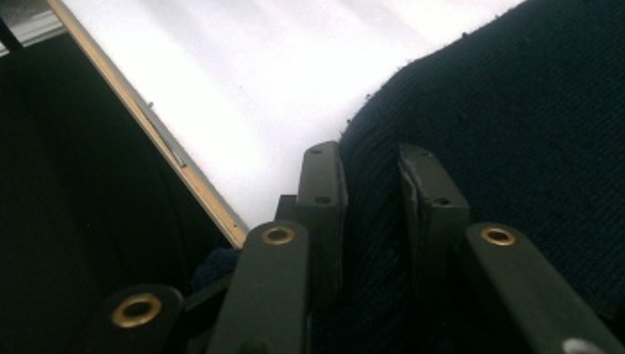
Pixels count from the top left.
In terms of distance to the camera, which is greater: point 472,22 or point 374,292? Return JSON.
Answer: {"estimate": "point 472,22"}
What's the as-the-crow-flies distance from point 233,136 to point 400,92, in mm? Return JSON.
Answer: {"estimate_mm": 59}
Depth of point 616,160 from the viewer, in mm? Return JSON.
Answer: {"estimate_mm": 122}
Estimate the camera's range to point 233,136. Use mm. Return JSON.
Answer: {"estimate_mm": 135}
